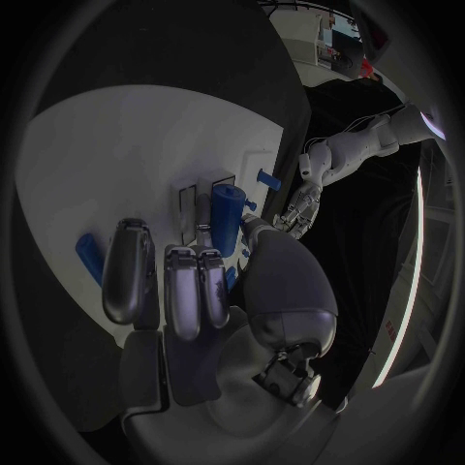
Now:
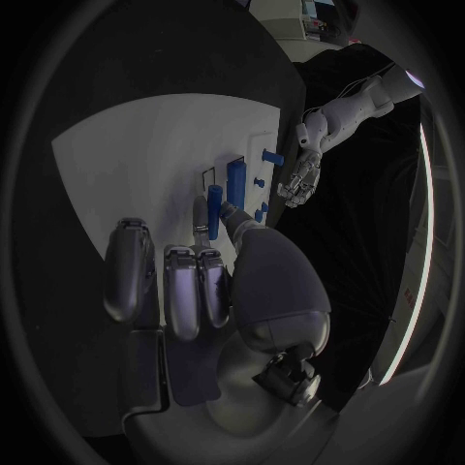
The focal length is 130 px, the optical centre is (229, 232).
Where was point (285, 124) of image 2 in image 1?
[285, 146]
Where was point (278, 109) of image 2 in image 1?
[281, 129]
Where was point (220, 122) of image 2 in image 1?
[212, 130]
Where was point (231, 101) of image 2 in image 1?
[229, 106]
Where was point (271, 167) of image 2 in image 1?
[265, 190]
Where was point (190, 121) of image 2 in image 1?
[171, 122]
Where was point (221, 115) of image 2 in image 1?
[214, 121]
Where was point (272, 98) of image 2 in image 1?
[277, 115]
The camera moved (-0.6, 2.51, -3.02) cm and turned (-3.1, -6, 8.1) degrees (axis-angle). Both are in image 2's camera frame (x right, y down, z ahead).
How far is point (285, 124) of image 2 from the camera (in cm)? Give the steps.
In image 1: (285, 146)
Lens distortion: too large to triangulate
Depth: about 34.6 cm
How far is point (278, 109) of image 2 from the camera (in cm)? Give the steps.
In image 1: (281, 129)
Lens distortion: too large to triangulate
Depth: about 27.2 cm
